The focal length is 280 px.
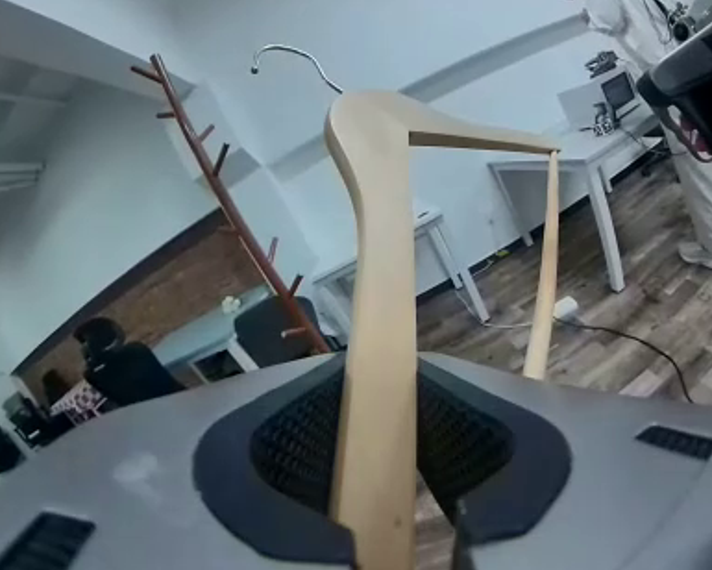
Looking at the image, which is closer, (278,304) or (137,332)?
(278,304)

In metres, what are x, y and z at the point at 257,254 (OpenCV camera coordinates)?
(-0.259, -0.074, 0.718)

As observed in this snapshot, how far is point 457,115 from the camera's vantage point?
1.55 meters

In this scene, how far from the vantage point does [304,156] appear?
1.68 meters

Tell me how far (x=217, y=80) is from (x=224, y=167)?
630mm

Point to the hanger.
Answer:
(374, 337)

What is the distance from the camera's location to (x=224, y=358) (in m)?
1.55

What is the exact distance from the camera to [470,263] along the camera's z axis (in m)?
2.00

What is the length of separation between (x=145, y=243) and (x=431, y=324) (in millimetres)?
2221

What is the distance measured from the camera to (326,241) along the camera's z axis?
6.224 feet

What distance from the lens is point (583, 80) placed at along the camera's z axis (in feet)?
4.47

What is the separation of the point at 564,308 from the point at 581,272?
328mm

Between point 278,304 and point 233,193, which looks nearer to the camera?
point 278,304

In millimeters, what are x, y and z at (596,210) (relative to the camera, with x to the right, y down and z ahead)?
(1041, -270, 941)

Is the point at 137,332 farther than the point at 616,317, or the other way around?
the point at 137,332

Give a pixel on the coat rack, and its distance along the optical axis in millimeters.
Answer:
(232, 213), 676 millimeters

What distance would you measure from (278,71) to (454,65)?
117.2 centimetres

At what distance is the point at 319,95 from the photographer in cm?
147.3

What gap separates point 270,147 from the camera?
5.286 ft
